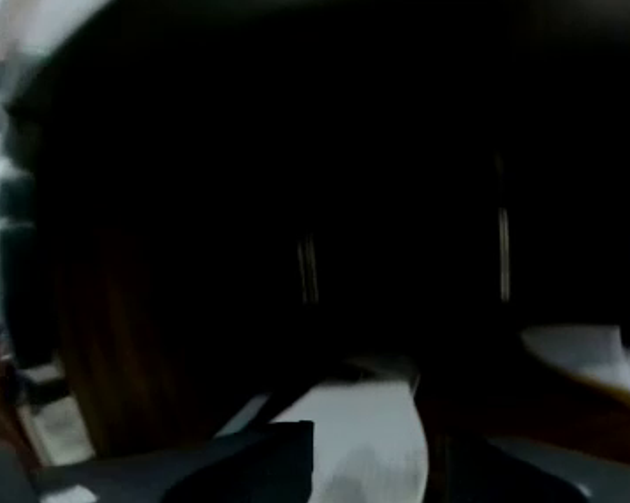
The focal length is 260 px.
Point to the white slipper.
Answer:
(352, 461)

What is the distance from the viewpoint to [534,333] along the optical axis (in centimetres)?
24.4

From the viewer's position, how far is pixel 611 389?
0.403 ft

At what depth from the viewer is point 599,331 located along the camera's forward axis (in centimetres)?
17.8

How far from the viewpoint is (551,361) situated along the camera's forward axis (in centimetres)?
19.6

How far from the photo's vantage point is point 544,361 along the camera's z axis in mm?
205

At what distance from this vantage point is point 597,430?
0.103m
